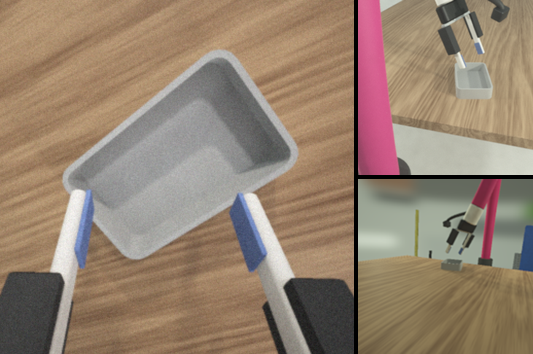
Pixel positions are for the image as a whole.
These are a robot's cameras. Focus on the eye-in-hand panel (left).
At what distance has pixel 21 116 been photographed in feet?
0.549

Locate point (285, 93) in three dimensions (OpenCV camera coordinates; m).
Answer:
(0.070, -0.058, 0.176)

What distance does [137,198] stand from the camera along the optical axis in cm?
19.3

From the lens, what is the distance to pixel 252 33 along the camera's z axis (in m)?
0.161

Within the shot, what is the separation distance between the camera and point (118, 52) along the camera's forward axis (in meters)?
0.158

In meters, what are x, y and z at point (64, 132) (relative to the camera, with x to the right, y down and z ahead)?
(-0.090, -0.036, 0.174)

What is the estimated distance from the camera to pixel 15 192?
0.189 meters

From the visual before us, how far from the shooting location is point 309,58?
169mm

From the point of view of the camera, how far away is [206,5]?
0.502ft

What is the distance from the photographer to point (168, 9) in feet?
0.498

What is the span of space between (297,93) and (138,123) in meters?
0.110

